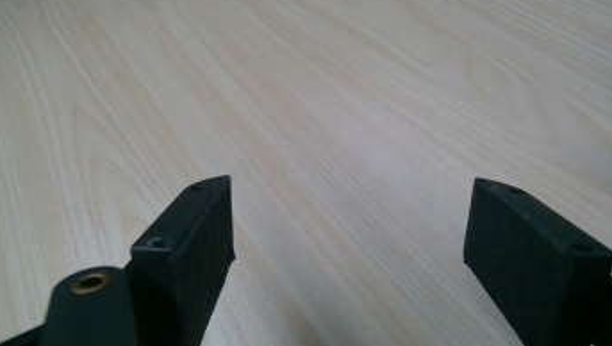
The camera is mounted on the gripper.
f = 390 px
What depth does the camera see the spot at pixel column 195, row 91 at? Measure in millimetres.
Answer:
207
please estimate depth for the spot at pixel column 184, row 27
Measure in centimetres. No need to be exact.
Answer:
24
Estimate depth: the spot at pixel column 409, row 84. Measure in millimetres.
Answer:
193
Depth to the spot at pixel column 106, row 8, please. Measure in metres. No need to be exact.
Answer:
0.27
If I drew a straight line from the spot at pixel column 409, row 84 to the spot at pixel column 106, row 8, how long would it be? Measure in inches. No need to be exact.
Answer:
8
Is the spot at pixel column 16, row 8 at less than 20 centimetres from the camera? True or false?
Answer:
false
